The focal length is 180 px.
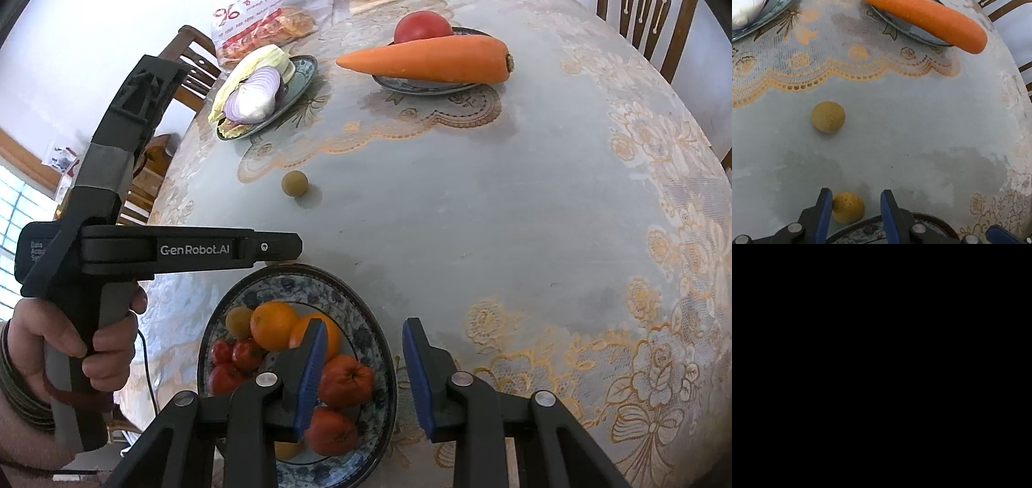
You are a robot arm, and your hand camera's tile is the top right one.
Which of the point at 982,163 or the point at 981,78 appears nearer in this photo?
the point at 982,163

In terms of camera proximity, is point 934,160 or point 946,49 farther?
point 946,49

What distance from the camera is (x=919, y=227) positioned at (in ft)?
0.246

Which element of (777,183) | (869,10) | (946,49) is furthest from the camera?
(946,49)

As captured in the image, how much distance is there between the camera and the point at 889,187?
14.9cm

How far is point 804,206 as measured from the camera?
0.119 meters

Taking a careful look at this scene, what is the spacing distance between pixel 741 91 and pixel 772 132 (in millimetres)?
53

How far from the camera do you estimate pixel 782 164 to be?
0.122 metres

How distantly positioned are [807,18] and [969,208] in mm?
287

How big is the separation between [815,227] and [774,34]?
0.185m

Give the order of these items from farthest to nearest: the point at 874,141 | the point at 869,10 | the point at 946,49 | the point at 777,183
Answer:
the point at 946,49 → the point at 869,10 → the point at 874,141 → the point at 777,183

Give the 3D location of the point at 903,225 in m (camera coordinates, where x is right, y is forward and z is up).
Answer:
(0.012, 0.078, -0.050)

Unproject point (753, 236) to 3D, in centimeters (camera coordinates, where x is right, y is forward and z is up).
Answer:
(-10.3, 9.4, -9.1)

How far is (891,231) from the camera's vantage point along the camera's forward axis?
0.258 feet

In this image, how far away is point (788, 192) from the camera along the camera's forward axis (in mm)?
117

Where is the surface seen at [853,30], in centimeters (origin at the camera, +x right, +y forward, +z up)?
(-2.8, 18.2, 10.4)

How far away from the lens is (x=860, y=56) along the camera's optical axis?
175 mm

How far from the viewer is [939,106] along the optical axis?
0.194m

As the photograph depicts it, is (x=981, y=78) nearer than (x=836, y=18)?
No

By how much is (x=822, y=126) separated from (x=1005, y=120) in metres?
0.280

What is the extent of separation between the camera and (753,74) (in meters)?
0.131

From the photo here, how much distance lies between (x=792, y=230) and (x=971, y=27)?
0.810 ft

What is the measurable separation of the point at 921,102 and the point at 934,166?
0.067m
